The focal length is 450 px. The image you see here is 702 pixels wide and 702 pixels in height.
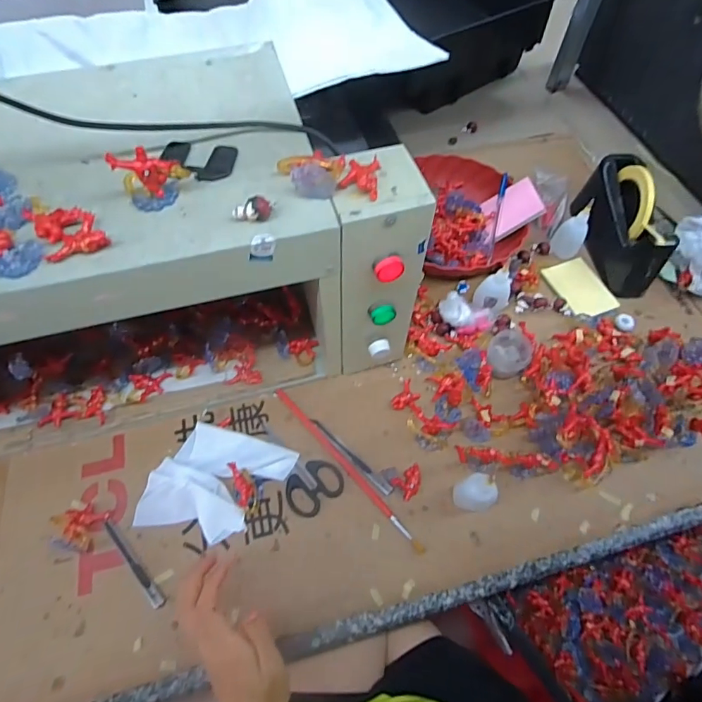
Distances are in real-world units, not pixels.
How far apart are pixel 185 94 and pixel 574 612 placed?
849mm

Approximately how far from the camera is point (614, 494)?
53.9 centimetres

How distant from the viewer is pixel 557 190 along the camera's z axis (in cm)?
73.2

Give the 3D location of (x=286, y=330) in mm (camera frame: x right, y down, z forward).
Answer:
(-87, -27, 606)

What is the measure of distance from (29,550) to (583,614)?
75.1 centimetres

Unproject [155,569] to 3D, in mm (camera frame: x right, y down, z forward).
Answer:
(-217, 242, 502)

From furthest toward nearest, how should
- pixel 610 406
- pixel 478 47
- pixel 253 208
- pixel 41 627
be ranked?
pixel 478 47 > pixel 610 406 > pixel 41 627 > pixel 253 208

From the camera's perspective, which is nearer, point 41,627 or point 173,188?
point 173,188

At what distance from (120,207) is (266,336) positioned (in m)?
0.26

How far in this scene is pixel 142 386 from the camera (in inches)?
22.83

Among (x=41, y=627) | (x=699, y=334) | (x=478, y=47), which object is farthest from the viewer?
(x=478, y=47)

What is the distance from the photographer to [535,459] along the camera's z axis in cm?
52.0

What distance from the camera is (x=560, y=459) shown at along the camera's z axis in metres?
0.54

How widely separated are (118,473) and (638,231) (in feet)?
2.56

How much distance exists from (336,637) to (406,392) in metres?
0.29

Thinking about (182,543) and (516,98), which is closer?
(182,543)

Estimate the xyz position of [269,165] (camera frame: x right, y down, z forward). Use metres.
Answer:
(-0.073, -0.167, 0.408)

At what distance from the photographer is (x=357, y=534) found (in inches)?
20.43

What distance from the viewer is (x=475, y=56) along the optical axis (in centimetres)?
86.3

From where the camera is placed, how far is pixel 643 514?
53.6cm

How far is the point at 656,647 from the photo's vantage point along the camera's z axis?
2.116ft

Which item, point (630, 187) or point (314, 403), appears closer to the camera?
point (314, 403)

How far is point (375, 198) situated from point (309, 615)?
42.8cm
